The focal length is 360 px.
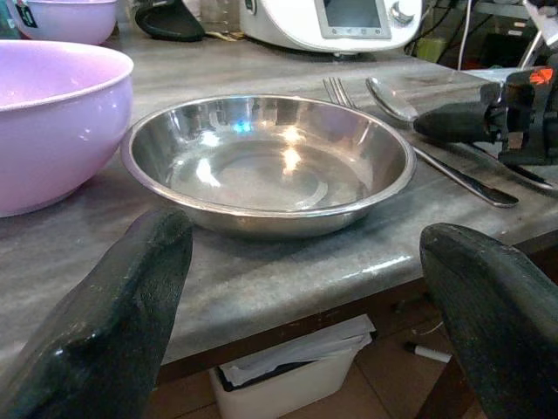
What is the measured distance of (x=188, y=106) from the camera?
23.4cm

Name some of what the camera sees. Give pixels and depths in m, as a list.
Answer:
- plate [266, 161]: 0.236 m

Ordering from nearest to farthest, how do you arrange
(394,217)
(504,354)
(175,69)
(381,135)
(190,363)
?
(504,354) < (190,363) < (394,217) < (381,135) < (175,69)

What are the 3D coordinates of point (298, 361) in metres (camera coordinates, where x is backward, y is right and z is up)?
(-0.667, 0.034, -0.291)

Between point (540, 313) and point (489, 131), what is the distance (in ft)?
0.727

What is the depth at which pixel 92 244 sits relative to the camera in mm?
166

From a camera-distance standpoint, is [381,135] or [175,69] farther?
[175,69]

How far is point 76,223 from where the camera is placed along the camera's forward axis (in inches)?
6.97

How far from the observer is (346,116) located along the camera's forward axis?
0.248 m

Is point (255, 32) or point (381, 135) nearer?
point (381, 135)

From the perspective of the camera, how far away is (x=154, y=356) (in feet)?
0.242

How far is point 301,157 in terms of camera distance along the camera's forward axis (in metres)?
0.240

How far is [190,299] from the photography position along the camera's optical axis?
14.4 cm

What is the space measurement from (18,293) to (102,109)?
84 millimetres

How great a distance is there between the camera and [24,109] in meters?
0.129

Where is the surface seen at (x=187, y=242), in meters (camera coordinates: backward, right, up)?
(-0.096, -0.025, -0.010)

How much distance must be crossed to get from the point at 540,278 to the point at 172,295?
0.077 metres

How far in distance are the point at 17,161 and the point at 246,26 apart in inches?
22.00
